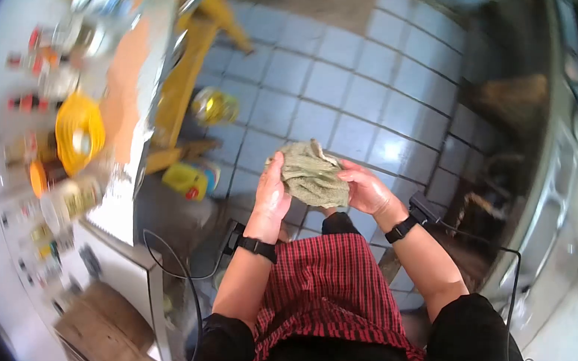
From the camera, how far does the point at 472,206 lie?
1200 millimetres

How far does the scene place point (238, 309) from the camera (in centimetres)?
34.1

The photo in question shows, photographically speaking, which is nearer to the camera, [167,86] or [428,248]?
[428,248]

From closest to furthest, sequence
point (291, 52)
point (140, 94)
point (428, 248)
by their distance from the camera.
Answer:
1. point (428, 248)
2. point (140, 94)
3. point (291, 52)

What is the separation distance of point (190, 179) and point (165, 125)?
0.386m

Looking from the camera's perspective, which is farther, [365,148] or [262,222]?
[365,148]

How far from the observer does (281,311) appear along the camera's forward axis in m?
0.533

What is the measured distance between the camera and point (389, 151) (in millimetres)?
1139

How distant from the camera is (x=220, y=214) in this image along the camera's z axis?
3.999 feet

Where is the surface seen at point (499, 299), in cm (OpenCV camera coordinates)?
(92.1, 56.9, 58.5)

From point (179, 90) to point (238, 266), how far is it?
1.616 ft

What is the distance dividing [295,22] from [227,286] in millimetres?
1192

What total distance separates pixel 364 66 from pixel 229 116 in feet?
2.382

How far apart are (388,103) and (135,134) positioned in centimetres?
111.2

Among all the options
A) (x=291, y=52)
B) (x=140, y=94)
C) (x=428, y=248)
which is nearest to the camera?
(x=428, y=248)

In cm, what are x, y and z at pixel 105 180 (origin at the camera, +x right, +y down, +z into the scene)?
(-46.9, 0.8, 44.4)

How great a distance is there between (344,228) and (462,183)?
96.6cm

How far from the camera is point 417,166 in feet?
3.768

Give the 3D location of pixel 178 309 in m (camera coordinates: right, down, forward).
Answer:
(-0.593, 0.684, 0.972)

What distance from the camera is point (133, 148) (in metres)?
0.419

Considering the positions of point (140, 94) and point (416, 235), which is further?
point (140, 94)

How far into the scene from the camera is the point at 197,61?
54.7 centimetres

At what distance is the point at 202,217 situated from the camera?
99.8 centimetres
